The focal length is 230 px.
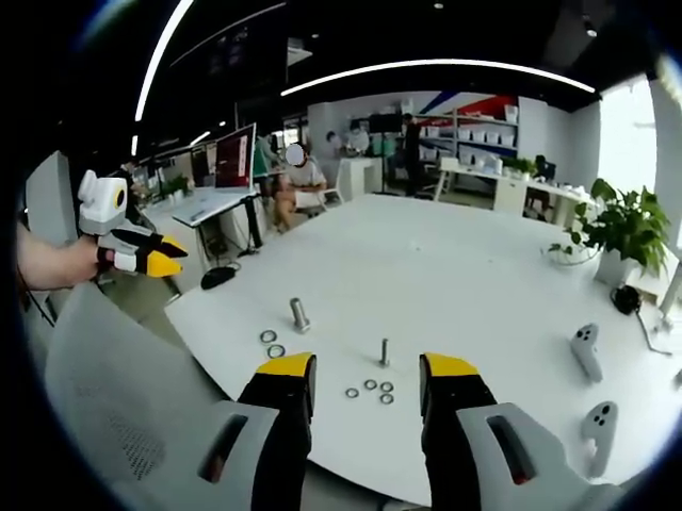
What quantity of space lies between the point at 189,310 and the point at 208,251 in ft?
6.424

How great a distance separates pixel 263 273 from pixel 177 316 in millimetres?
265

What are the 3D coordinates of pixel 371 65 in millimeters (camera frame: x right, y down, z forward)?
(248, -3660, 3163)

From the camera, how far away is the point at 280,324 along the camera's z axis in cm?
39.6

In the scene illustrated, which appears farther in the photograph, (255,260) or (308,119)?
(308,119)

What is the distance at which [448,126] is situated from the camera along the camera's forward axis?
4362 millimetres

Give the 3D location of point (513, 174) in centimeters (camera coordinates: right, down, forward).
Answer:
(218.3, -116.5, 248.7)

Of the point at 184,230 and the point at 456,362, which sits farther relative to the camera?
the point at 184,230

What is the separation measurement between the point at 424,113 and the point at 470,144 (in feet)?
4.531

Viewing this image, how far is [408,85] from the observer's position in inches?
167.79

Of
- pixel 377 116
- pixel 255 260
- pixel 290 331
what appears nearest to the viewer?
pixel 290 331

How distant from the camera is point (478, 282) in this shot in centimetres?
48.2

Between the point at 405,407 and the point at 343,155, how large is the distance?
5100 millimetres

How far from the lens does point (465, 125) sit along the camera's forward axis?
4.133 metres

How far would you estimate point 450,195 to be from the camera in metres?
4.122

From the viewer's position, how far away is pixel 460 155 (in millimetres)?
4448

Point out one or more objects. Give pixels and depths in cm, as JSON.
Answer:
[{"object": "thin stud", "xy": [384, 352], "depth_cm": 29.6}, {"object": "thick bolt", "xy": [299, 313], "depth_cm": 36.8}]

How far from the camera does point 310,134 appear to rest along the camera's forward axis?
4.919 m
